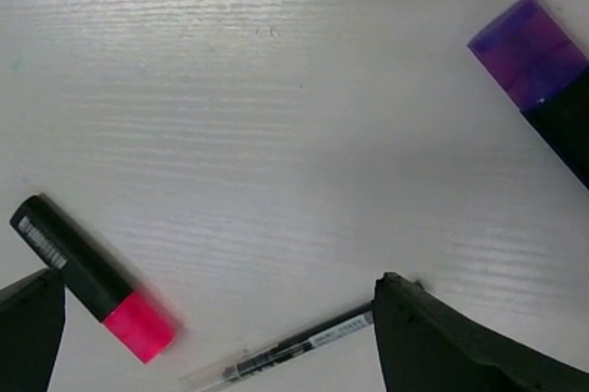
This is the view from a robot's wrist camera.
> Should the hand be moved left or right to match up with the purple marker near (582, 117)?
right
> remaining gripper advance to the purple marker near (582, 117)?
7.5 centimeters
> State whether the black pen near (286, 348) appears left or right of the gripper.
right
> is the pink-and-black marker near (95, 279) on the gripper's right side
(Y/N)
N
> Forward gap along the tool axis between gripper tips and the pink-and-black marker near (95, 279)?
8.2 centimeters
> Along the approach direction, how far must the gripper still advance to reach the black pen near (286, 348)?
5.1 centimeters
